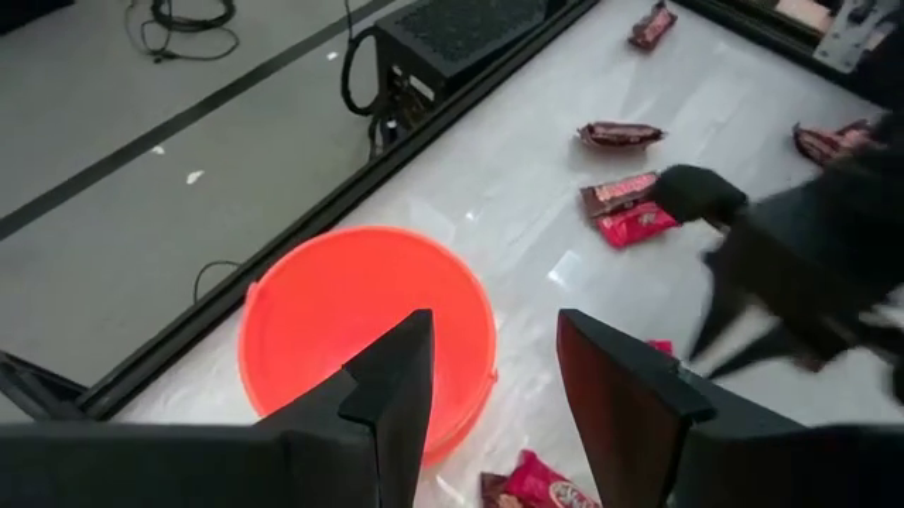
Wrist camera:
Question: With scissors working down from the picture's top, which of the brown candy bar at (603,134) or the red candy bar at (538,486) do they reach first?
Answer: the brown candy bar

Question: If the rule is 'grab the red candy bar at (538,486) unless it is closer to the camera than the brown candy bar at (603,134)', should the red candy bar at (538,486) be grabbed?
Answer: no

